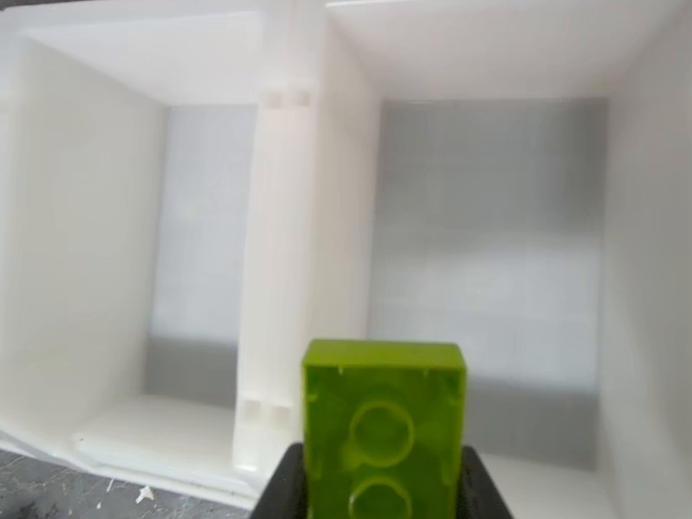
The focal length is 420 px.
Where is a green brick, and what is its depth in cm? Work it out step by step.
Position in the image: (382, 473)
Edges: (305, 469), (459, 469)
Size in pixels = 459 - 305 = 154 px
Actual size ≈ 3.0 cm
Depth = focal length × actual size / size in pixels = 420 × 3.0 / 154 = 8.2 cm
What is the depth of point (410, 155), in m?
0.191
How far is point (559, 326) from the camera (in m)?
0.174
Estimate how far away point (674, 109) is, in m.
0.115
